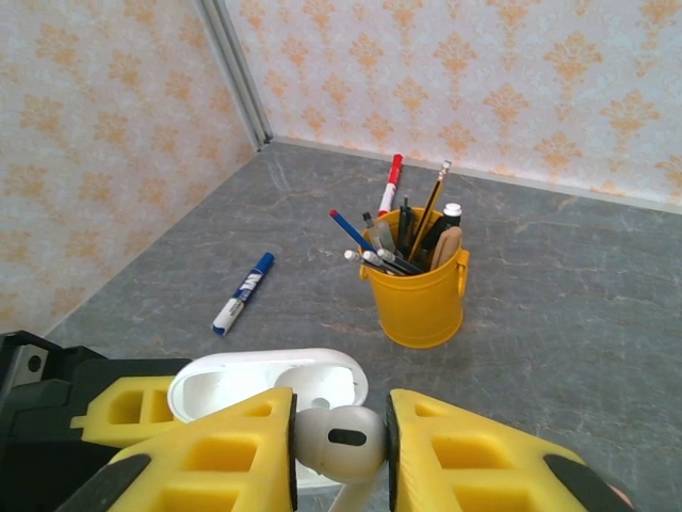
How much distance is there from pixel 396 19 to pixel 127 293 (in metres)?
0.541

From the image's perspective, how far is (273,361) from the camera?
0.412 ft

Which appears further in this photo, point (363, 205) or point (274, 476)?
point (363, 205)

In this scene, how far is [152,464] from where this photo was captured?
0.061m

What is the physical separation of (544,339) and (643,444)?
0.372 ft

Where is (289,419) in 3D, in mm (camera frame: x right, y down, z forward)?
(-10, 30, 75)

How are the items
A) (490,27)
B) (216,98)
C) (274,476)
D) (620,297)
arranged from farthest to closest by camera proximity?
(216,98) > (490,27) > (620,297) > (274,476)

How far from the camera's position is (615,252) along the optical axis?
18.46 inches

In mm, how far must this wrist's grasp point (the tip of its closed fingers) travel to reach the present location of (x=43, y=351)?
129

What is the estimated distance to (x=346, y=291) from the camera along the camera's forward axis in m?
0.513

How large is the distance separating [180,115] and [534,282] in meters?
0.637

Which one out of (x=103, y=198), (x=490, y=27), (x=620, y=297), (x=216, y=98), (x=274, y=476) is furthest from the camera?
(x=216, y=98)

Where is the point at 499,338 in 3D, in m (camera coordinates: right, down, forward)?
(0.158, 0.088, 0.425)

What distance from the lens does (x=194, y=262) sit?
61.6 centimetres

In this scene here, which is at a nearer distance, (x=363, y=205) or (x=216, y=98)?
(x=363, y=205)

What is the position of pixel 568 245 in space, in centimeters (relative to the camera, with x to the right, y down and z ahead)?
(26.4, -0.8, 49.0)

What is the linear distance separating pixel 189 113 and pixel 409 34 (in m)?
0.416

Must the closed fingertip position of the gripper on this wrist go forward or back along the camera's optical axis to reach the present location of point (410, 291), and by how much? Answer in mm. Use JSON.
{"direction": "forward", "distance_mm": 279}

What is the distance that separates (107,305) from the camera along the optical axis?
592mm

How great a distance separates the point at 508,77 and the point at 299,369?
53.1 centimetres

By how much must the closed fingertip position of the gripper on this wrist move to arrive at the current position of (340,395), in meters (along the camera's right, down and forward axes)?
(-0.002, 0.009, 0.036)

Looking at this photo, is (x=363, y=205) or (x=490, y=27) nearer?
(x=490, y=27)

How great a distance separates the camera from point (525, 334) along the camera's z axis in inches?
16.60

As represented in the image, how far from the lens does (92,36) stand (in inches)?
23.39

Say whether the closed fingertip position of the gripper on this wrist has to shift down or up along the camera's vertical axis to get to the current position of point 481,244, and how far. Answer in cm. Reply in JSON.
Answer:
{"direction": "up", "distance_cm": 4.5}

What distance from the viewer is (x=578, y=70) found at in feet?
1.579

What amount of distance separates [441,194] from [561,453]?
563mm
